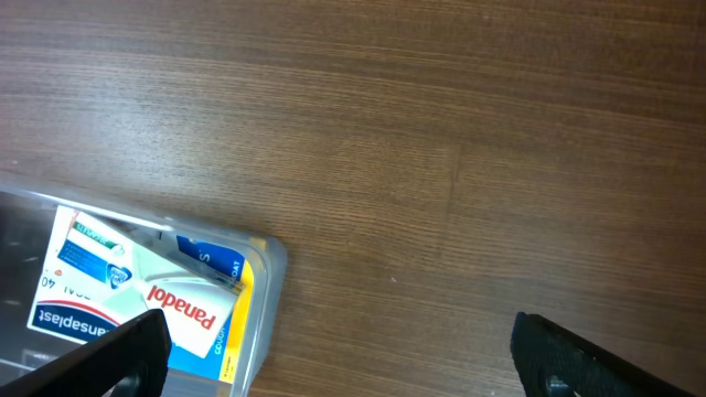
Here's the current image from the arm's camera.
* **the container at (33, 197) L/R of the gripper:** left
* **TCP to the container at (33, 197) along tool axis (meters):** 0.209
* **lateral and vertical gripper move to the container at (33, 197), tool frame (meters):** 0.280 left / 0.059 down
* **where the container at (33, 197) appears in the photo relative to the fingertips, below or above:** above
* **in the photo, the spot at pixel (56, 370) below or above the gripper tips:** below
